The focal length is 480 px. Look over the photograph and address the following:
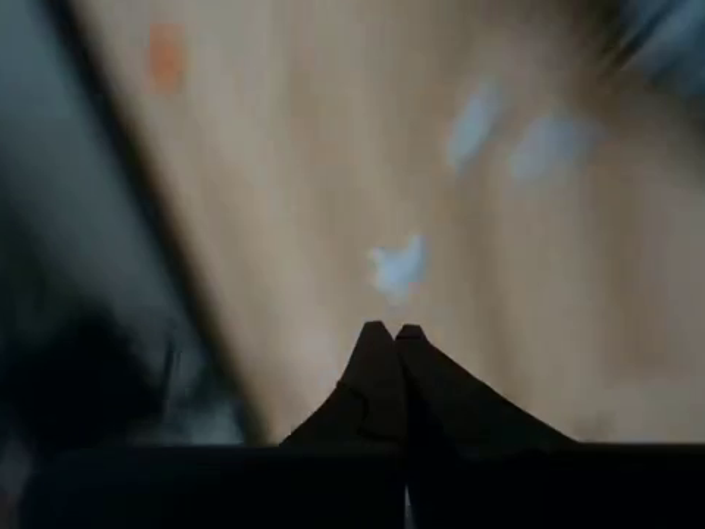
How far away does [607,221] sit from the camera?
21.5cm

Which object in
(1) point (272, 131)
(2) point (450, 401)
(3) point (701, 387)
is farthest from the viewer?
(1) point (272, 131)

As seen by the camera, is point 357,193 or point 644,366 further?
point 357,193

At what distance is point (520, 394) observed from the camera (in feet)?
0.914

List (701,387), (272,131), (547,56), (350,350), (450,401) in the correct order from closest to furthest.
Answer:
(450,401), (547,56), (701,387), (272,131), (350,350)

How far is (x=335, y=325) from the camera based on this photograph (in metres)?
0.332

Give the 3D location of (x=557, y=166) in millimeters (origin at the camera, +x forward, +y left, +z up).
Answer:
(217, -95, 45)

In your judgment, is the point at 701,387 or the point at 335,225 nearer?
the point at 701,387

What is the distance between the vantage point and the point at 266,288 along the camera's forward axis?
353 millimetres

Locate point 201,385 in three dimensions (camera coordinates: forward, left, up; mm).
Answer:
(420, 132, -107)

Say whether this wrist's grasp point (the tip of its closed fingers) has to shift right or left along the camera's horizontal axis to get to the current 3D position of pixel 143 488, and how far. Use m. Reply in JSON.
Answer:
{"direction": "left", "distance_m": 0.029}

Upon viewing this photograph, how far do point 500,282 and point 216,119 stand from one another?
0.672 ft

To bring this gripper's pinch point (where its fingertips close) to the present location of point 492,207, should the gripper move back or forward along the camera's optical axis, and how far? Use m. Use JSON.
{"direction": "forward", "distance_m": 0.131}

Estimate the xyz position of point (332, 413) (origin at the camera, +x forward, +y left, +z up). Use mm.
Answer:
(65, 3, -21)

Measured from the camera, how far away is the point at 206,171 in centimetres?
33.4

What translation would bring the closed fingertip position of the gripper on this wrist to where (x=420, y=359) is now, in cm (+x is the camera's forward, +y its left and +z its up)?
(-2.3, 0.1, 0.3)

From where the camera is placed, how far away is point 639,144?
196 mm

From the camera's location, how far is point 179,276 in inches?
15.36

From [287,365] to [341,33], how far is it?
24.4cm

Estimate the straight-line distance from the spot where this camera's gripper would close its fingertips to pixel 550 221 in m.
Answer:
0.152

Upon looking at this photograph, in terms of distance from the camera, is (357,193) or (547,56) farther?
(357,193)

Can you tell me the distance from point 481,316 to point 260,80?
0.188 meters

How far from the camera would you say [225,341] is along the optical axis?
406mm

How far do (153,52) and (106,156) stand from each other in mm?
99

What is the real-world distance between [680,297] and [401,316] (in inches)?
5.86

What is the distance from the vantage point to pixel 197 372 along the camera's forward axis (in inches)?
16.49

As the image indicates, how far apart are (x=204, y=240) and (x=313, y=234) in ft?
0.343
